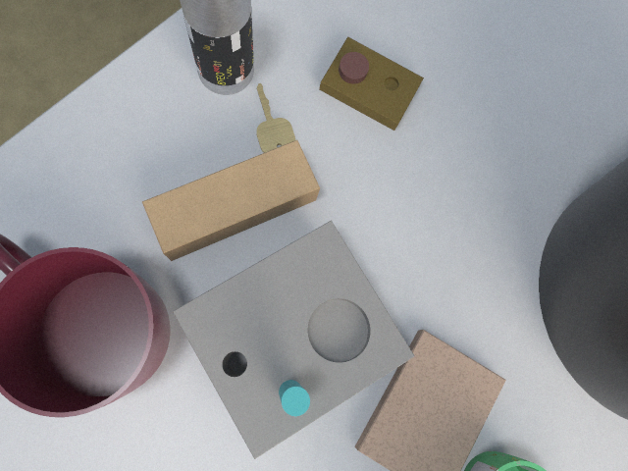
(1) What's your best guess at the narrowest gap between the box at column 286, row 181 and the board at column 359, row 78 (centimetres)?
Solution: 6 centimeters
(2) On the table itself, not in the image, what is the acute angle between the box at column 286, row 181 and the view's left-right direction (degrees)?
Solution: 24 deg
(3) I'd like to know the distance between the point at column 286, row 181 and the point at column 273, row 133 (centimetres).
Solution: 5 centimeters
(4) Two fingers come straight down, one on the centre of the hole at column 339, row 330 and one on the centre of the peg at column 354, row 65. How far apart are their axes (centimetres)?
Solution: 19 centimeters
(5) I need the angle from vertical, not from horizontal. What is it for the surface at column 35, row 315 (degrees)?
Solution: 3 deg
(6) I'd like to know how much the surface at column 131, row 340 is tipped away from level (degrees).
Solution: 0 deg
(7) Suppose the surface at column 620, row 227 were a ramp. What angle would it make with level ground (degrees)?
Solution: 86 deg
